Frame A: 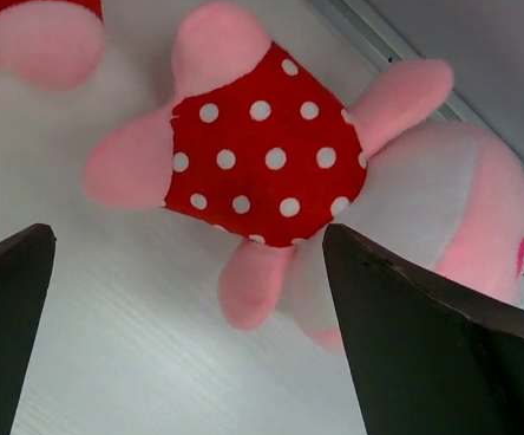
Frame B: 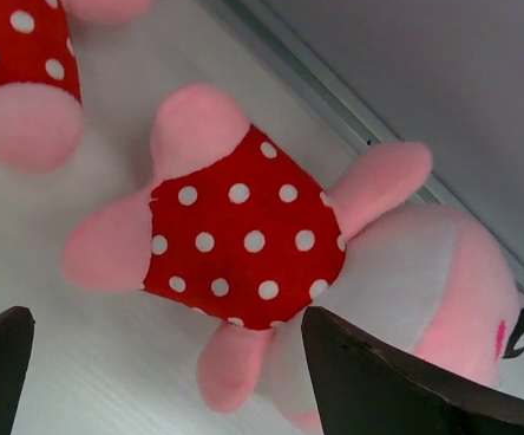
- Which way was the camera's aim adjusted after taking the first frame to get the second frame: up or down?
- Up
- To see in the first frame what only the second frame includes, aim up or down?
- Up
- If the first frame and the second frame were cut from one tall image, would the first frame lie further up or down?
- Down
